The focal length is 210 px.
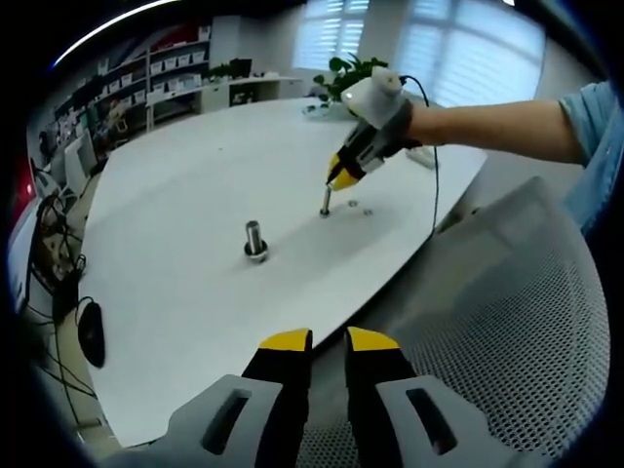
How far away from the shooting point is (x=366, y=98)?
20.7cm

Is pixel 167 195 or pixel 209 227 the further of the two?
pixel 167 195

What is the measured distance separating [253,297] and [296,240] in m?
0.125

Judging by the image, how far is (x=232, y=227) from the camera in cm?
34.6

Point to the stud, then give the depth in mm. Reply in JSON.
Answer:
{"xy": [254, 239], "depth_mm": 276}

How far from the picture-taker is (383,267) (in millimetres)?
333

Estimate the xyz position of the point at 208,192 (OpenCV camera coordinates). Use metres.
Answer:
(-0.262, -0.101, 0.402)

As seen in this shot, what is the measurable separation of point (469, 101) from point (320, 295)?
2475mm

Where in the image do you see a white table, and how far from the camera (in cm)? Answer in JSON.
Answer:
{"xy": [195, 185], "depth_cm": 41.3}

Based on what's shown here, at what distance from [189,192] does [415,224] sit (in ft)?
1.701

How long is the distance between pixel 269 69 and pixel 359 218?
464.6 cm

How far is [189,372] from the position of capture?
6.95 inches

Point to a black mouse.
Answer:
[90, 331]

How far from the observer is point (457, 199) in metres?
0.548

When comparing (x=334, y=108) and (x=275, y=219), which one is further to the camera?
(x=334, y=108)

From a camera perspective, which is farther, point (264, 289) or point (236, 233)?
point (236, 233)

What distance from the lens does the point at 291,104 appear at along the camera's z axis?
3.410ft

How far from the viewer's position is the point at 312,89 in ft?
9.345

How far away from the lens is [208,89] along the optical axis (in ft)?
6.672

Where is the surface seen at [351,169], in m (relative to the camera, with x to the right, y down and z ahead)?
(0.040, -0.104, 0.300)
